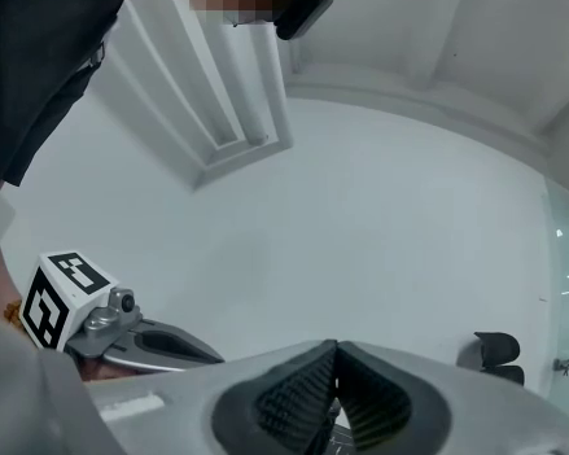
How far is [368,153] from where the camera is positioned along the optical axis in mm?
1172

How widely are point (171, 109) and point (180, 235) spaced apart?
2.440 ft

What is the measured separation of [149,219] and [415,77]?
2599 millimetres

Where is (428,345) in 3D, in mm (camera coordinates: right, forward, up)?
(680, 688, -580)

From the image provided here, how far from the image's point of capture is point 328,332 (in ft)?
2.725

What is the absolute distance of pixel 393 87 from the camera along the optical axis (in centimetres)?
157.9

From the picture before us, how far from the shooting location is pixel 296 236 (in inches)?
41.40

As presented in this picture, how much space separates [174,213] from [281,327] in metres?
0.991

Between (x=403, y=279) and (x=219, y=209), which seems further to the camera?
(x=219, y=209)

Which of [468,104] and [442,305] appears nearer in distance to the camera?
[442,305]

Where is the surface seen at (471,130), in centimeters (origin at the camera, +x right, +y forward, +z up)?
(174.1, 128.8, 102.8)

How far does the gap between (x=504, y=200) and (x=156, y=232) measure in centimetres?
238.5

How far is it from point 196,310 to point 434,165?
67.59 inches

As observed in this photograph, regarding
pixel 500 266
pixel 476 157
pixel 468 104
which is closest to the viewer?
pixel 500 266

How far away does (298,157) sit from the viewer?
125.9 centimetres

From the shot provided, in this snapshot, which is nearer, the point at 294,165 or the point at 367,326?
the point at 367,326

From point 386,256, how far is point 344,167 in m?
0.603

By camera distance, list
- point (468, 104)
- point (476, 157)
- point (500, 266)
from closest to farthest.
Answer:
point (500, 266)
point (476, 157)
point (468, 104)

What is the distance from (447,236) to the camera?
34.05 inches

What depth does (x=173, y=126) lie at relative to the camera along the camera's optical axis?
1.103 metres

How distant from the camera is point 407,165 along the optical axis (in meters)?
1.087

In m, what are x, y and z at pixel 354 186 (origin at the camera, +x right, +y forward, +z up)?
(0.403, 1.099, 0.252)

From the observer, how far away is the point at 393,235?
3.084 feet
